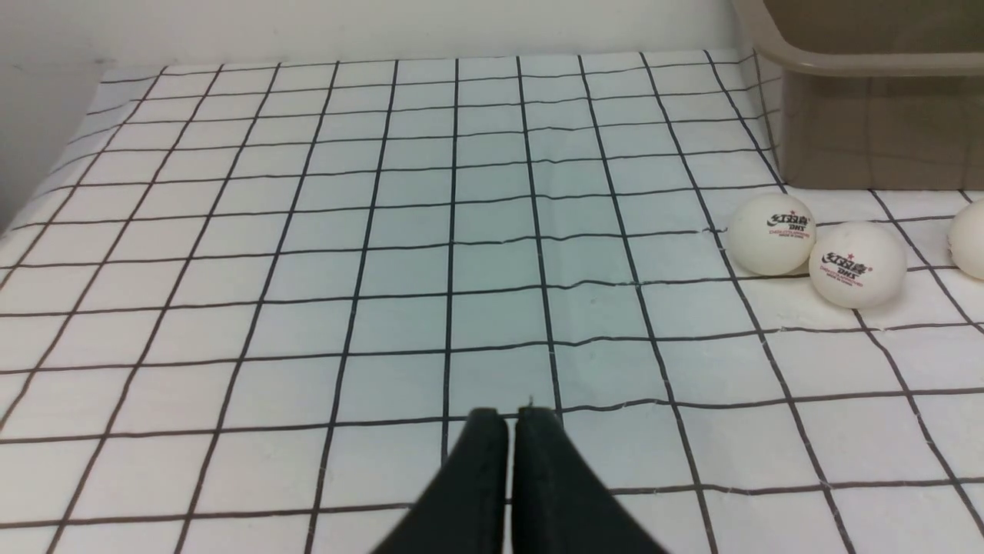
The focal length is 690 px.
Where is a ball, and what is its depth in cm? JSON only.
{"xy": [773, 224], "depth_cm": 32.1}
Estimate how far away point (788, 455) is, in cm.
26.5
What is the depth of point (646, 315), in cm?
32.5
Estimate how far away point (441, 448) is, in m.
0.273
